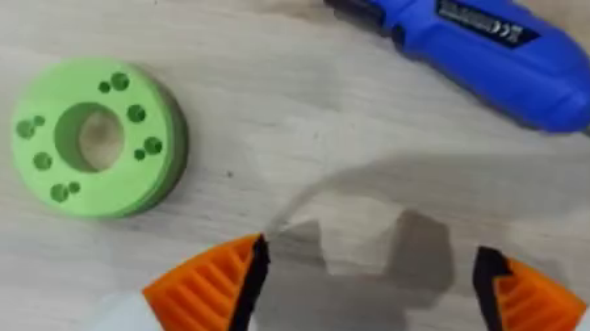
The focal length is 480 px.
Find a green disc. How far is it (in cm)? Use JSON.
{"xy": [87, 87], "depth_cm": 25.4}
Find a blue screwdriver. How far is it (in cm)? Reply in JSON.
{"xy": [493, 46], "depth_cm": 22.7}
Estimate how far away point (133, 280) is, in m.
0.28
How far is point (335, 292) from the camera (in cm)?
27.6
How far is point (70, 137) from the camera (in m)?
0.27
